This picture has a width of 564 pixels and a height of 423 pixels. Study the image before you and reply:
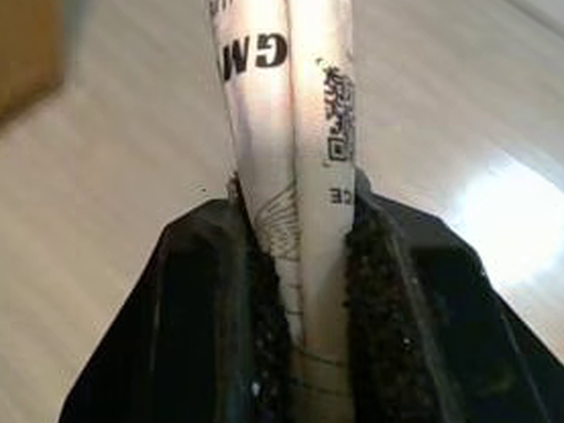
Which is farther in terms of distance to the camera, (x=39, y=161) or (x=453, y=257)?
(x=39, y=161)

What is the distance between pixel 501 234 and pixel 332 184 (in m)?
0.810

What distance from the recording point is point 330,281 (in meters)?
0.081

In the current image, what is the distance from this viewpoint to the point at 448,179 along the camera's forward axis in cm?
88.1

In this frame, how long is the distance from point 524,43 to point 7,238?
0.630m

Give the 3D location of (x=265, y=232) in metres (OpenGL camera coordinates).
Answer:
(-0.002, -0.002, -0.082)

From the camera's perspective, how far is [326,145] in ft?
0.265

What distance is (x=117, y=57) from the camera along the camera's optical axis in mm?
889

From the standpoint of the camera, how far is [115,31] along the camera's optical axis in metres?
0.907

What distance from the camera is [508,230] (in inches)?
34.06

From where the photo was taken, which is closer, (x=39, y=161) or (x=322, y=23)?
(x=322, y=23)

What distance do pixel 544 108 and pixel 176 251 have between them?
932 millimetres

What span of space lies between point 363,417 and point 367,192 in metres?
0.024

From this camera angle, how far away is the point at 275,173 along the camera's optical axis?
0.268ft

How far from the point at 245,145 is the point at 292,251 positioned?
0.038 feet

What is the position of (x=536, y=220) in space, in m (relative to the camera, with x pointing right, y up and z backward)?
(0.258, -0.008, -0.877)

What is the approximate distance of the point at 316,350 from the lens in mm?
81

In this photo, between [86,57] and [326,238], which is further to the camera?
[86,57]

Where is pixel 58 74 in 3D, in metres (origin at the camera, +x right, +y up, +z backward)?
(-0.229, 0.140, -0.825)

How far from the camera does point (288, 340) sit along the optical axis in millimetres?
78
